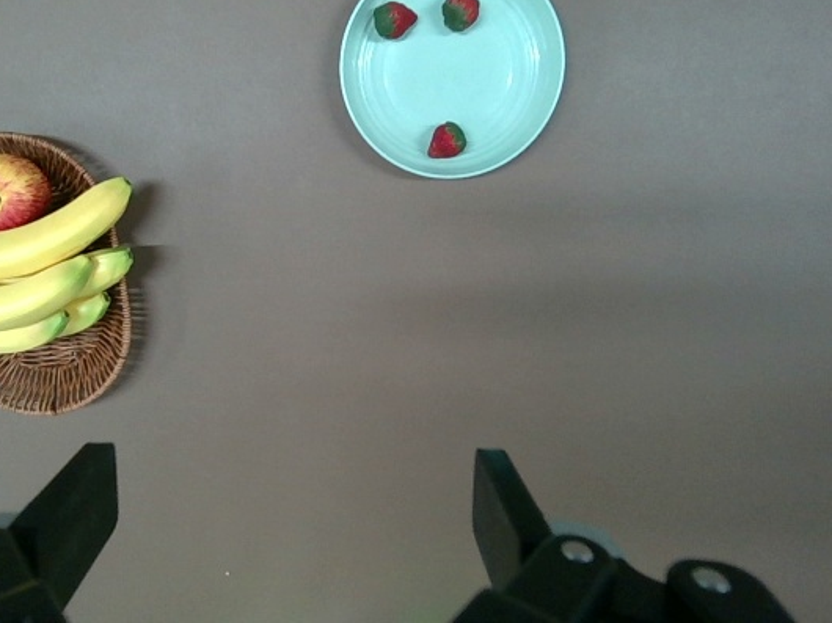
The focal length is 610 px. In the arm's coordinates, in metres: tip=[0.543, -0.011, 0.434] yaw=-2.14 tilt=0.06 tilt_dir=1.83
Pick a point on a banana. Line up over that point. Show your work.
Banana: pixel (24, 250)
Spot straight below the gripper: (343, 256)
Offset right in the image: about -0.273 m
Offset up in the image: about 0.020 m
Image right, in the arm's axes = (cos(yaw), sin(yaw)) = (cos(-2.14), sin(-2.14)) = (-0.539, -0.842)
Image up, in the arm's axes = (-sin(yaw), cos(yaw)) = (0.842, -0.539)
Move = offset right * image right + offset up * image up = -0.273 * (-0.539, -0.842) + 0.020 * (0.842, -0.539) = (0.164, 0.219) m
Target = tip + move = (0.543, -0.011) + (0.164, 0.219) = (0.707, 0.208) m
Distance to move = sqrt(0.164^2 + 0.219^2) = 0.274 m
Already lined up (within 0.02 m)? 0.274 >= 0.02, so no
